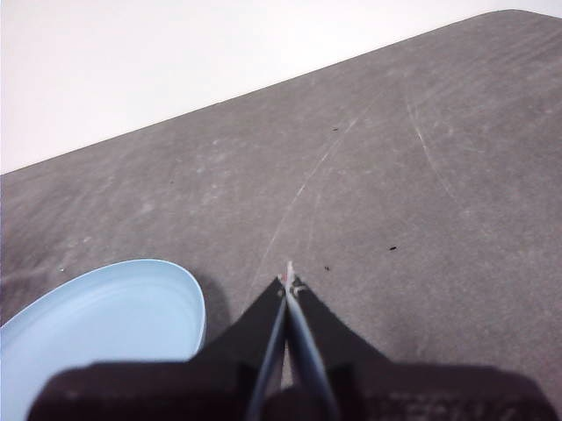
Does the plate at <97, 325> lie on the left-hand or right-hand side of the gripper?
left
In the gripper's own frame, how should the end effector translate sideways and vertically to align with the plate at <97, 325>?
6.0 inches to the left / 5.2 inches down
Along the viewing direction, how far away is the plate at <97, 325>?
around 12.7 inches
